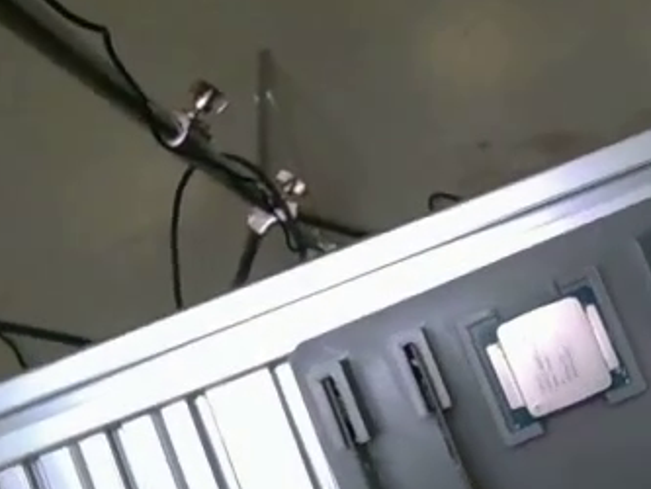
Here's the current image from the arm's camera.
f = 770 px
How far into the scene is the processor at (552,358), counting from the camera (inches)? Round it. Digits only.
12
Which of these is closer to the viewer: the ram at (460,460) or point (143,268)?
ram at (460,460)
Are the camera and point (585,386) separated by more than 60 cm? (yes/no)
no
